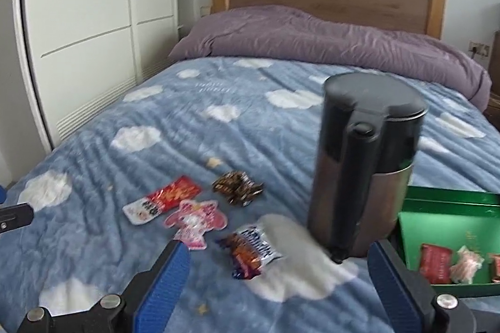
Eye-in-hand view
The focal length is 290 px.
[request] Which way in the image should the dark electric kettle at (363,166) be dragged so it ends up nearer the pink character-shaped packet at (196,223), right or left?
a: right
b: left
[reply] b
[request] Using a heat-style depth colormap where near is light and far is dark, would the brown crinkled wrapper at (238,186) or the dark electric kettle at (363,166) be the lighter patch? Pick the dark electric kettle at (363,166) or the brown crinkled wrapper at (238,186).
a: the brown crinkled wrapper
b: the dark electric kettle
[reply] b
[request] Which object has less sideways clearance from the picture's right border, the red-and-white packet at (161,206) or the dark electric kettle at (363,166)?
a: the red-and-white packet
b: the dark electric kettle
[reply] b
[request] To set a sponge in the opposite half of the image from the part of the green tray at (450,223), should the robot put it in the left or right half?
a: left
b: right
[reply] a
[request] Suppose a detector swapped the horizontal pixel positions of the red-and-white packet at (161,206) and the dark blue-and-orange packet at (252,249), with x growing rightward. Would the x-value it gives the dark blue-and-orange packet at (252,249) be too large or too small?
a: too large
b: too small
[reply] b
